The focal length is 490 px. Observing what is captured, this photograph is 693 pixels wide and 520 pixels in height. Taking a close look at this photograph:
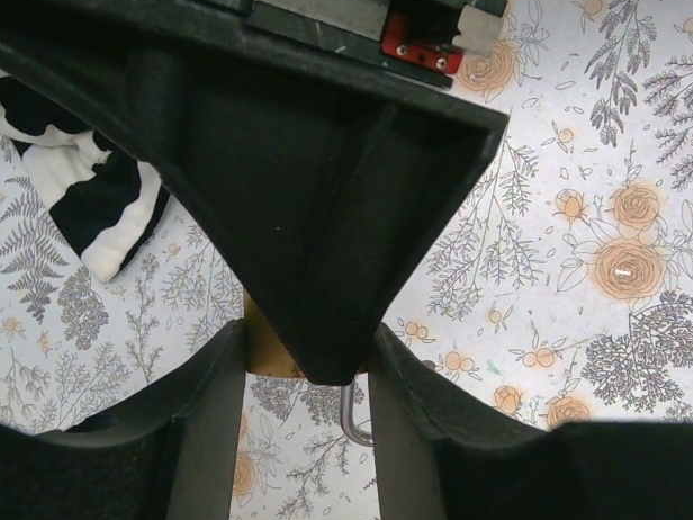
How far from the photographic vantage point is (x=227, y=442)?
0.10 meters

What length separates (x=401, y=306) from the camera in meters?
0.36

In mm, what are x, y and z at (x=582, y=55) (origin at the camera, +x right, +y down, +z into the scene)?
(159, -138, 338)

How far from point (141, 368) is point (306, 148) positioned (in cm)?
37.0

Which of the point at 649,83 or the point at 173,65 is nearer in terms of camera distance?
the point at 173,65

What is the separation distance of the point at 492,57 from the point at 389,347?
0.985 feet

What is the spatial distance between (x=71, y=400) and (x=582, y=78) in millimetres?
487

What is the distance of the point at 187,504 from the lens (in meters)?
0.07

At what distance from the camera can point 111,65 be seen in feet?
0.26

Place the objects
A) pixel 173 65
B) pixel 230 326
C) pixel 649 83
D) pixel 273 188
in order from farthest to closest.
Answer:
pixel 649 83
pixel 230 326
pixel 273 188
pixel 173 65

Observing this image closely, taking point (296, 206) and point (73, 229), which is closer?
point (296, 206)

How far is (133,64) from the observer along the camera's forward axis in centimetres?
7.7

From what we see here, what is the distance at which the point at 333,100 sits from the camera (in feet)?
0.31

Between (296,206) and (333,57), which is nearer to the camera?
(333,57)

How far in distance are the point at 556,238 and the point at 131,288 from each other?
0.34 metres

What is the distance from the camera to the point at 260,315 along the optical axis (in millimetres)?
134

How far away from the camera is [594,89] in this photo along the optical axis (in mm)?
335

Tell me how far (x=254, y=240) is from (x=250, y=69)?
0.04 metres

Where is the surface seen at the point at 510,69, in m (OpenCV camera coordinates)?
(0.114, -0.134, 0.348)

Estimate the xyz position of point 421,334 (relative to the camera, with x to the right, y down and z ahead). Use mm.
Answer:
(54, 54, 354)

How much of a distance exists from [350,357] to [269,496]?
0.30m

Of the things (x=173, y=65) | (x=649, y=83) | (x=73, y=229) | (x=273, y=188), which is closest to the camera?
(x=173, y=65)

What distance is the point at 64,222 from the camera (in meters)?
0.41
